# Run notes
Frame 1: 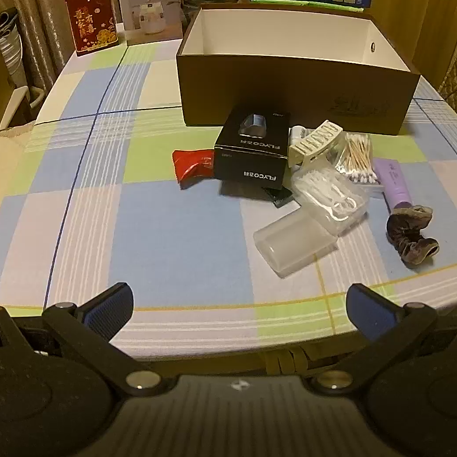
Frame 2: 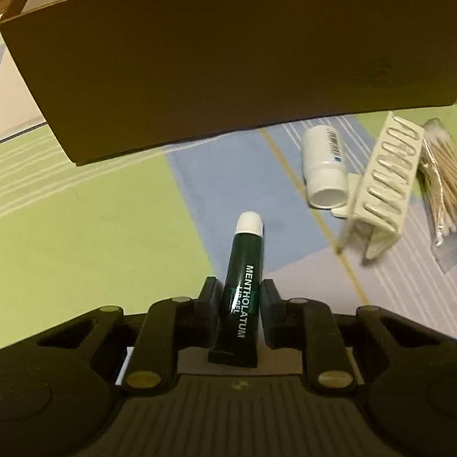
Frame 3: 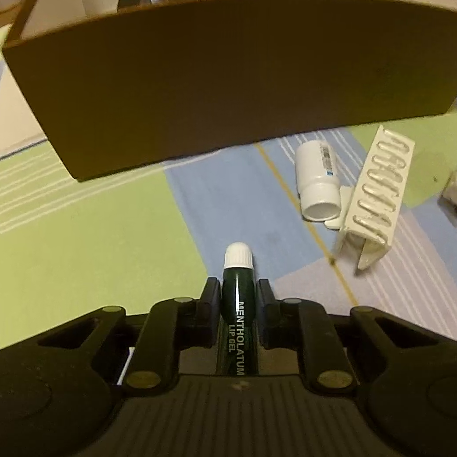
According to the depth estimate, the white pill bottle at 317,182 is 19.2 centimetres from the camera.
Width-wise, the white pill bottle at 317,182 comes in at 2.7 centimetres.
